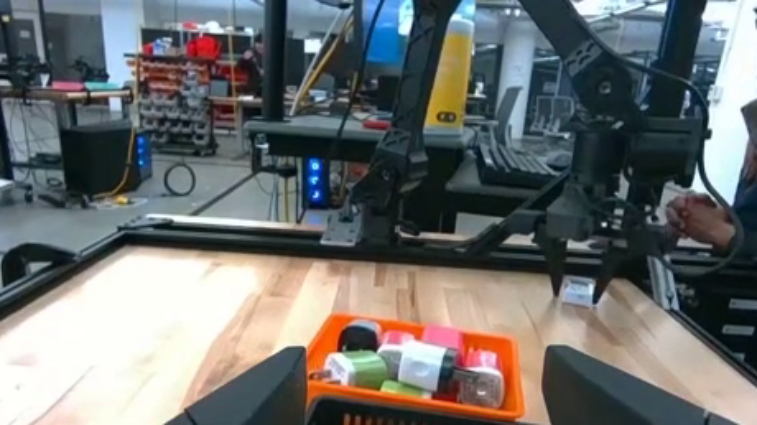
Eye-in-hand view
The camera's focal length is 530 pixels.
The forward distance from the fingertips along the gripper's axis to the orange tray @ (486, 341) is 276 millimetres.
Lining my fingers up with the orange tray @ (486, 341) takes a sideways move of 72 millimetres right.
